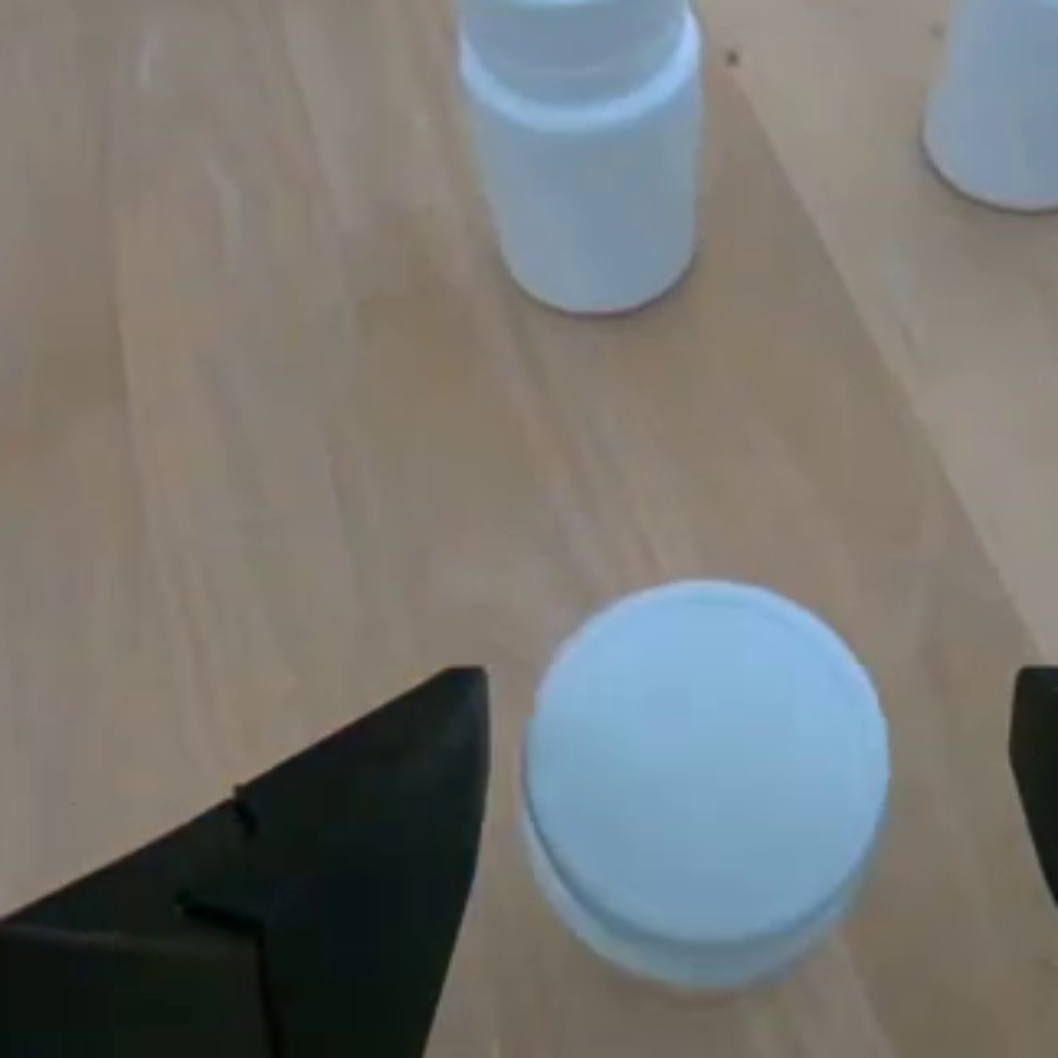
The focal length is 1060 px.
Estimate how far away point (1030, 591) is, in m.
0.180
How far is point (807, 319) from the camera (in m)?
0.206
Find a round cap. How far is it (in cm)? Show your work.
Location: (709, 728)
Endpoints: (525, 764), (886, 764)
Size in pixels = 886 − 525 = 361 px
Actual size ≈ 3.4 cm
Depth = focal length × actual size ÷ size in pixels = 1060 × 3.4 ÷ 361 = 10.0 cm
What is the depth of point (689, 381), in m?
0.201
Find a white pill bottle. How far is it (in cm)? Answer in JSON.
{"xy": [578, 24], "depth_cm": 15.1}
